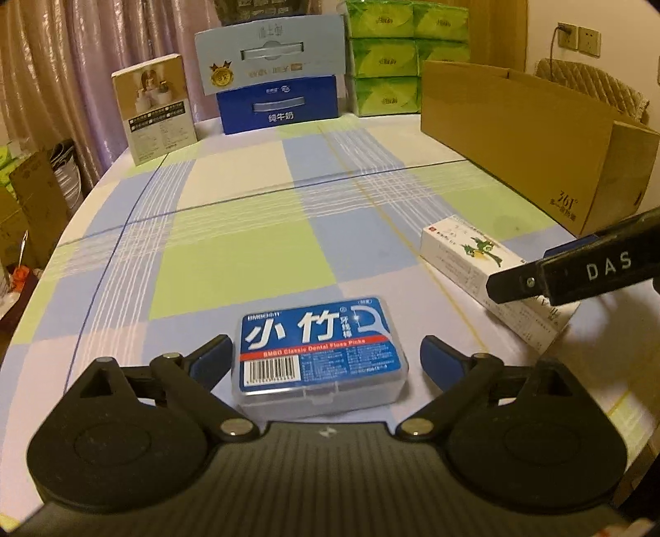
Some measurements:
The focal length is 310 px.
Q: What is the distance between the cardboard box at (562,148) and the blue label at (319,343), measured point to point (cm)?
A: I get 29.9 cm.
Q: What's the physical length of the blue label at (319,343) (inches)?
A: I make the blue label at (319,343) about 2.9 in.
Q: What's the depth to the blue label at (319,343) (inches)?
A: Around 5.5 in.
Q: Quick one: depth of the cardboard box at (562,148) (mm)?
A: The cardboard box at (562,148) sits about 227 mm away.
